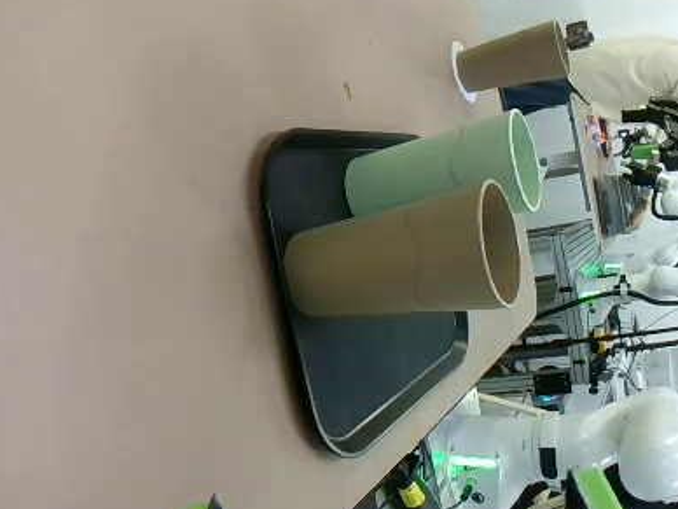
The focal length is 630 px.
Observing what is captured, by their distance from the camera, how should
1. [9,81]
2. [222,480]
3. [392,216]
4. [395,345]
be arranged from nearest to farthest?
[9,81] < [222,480] < [392,216] < [395,345]

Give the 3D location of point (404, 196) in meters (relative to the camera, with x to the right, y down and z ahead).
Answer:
(0.054, -0.048, 0.524)

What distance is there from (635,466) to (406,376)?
0.478m

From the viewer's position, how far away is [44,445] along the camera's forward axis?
27.5 centimetres

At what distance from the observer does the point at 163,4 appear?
0.388 m

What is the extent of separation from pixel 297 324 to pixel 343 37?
0.307 meters

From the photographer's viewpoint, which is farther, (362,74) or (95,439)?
(362,74)

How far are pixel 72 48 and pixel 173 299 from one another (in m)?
0.157

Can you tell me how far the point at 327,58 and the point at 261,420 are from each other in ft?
1.095

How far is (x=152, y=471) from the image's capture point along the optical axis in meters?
0.331

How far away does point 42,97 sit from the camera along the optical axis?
0.987ft

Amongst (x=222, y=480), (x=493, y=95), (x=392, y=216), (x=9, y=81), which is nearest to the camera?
(x=9, y=81)

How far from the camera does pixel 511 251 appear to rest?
44.4cm

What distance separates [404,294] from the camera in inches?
16.41

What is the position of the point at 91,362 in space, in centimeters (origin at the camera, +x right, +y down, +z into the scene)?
(-12.9, 5.5, 31.0)

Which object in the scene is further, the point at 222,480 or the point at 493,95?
the point at 493,95

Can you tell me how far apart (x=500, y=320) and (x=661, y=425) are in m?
0.297

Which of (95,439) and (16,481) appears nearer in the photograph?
(16,481)

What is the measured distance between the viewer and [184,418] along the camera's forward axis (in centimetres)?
36.0

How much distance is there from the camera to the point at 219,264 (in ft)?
1.341

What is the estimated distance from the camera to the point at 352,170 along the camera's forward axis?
21.92 inches

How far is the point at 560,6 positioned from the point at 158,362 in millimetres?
2626

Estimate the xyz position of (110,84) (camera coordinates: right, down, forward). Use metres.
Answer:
(-0.133, -0.097, 0.344)
